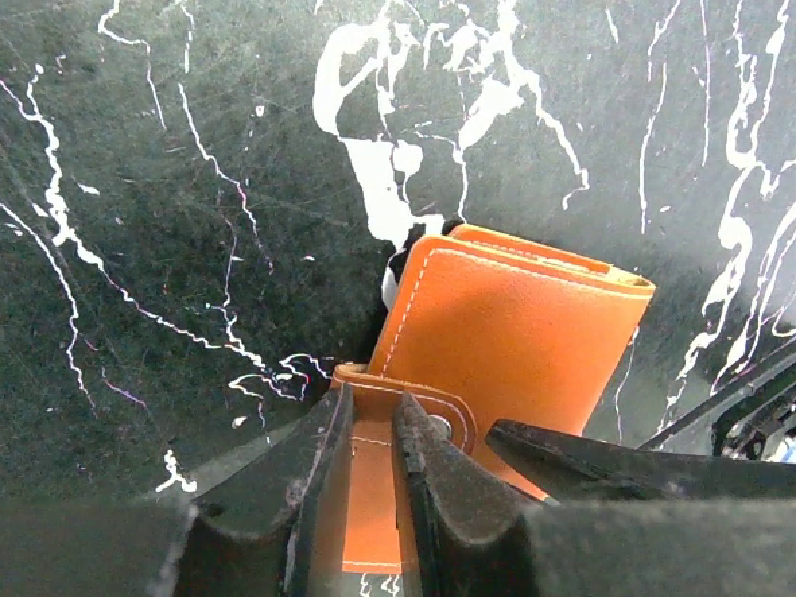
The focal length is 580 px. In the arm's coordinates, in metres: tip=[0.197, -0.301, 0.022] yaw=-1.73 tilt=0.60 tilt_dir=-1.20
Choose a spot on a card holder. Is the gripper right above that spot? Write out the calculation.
Card holder: at (515, 313)
Spot straight below the gripper: (366, 398)
Gap right in the picture ~ 0.039 m
Gap up in the picture ~ 0.018 m
Picture right, in the arm's axes = (cos(yaw), sin(yaw)) = (cos(-1.73), sin(-1.73)) = (-0.159, -0.987)
Picture up, in the arm's axes = (-sin(yaw), cos(yaw)) = (0.987, -0.159)
Move = gap right * picture right + gap up * picture up = 0.039 * (-0.159, -0.987) + 0.018 * (0.987, -0.159) = (0.012, -0.041) m
Target = tip + move = (0.197, -0.301) + (0.012, -0.041) = (0.209, -0.342) m
Distance to move = sqrt(0.012**2 + (-0.041)**2) = 0.043 m
Lined up (within 0.02 m)? 0.043 >= 0.02, so no
